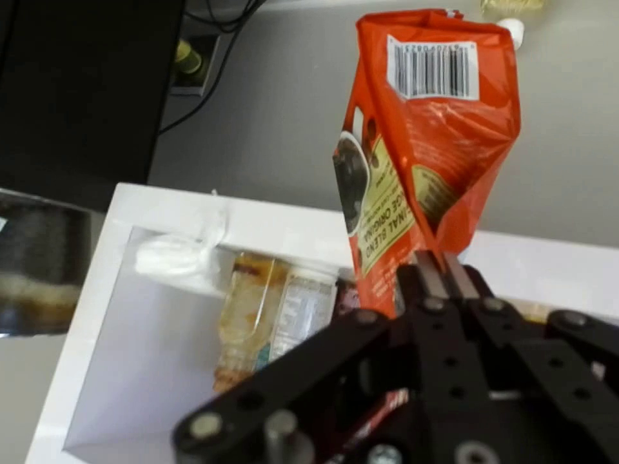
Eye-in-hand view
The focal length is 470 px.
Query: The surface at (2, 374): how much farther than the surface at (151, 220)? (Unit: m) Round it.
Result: 0.33 metres
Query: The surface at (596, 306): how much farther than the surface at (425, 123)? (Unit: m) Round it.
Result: 0.08 metres
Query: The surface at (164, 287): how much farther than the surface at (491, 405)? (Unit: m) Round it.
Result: 0.40 metres
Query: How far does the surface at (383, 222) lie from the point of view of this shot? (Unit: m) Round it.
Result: 0.18 metres
